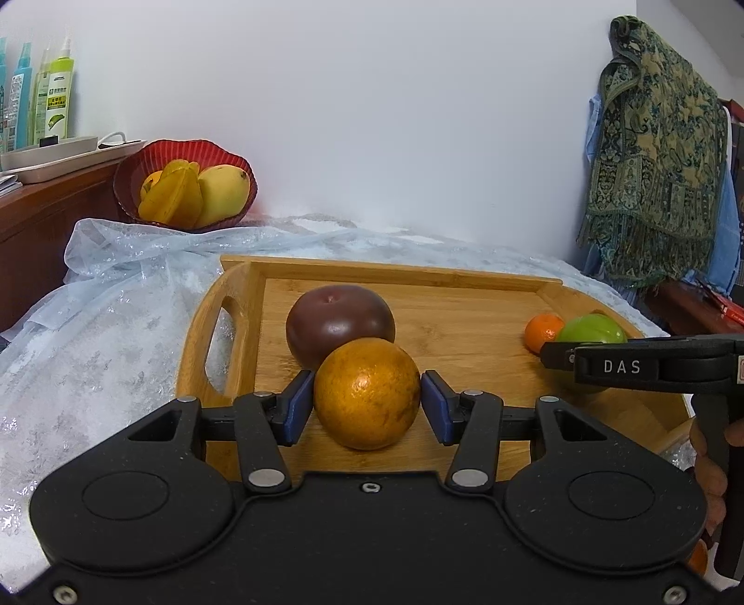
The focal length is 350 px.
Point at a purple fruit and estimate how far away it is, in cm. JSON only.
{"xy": [340, 324], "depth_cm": 18.8}
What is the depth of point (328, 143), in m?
0.584
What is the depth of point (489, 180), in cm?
65.8
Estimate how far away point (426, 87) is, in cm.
55.7
